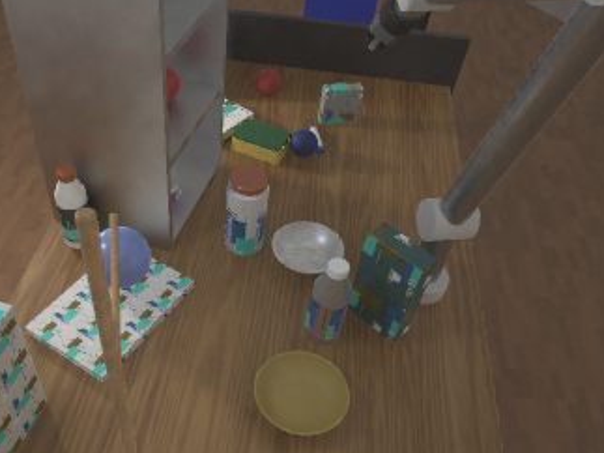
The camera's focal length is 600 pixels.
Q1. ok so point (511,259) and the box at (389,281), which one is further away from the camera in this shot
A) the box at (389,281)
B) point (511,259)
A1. B

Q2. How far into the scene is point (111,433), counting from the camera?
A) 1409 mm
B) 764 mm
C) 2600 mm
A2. B

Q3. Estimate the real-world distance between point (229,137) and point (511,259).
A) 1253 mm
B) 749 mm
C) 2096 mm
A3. A

